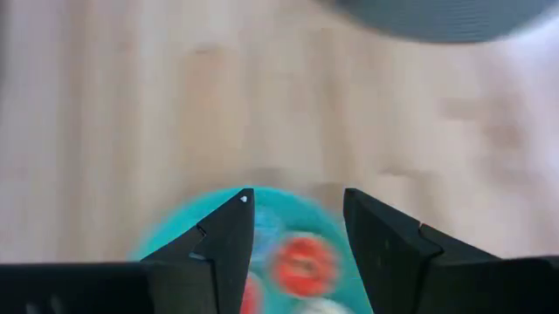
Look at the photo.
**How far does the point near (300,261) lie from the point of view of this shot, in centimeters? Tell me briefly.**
About 23.6 centimetres.

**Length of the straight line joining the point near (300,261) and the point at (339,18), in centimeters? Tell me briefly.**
They're about 23.1 centimetres apart.

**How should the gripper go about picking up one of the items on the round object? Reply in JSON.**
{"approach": "move down slowly from above with the fingers open", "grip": "close gently around one item", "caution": "avoid bumping the neighbouring items or the rim"}

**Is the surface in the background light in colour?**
Yes, it's light.

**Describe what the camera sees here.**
Two black gripper fingers reach in from the bottom of the view, over a blurry turquoise round object holding red and whitish items. Behind it is a light wood-look surface with streaks of brown. Part of a dark grey object shows at the top right.

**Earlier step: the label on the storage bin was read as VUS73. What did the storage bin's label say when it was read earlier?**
The storage bin's label said VUS73.

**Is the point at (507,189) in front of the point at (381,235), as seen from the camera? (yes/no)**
no

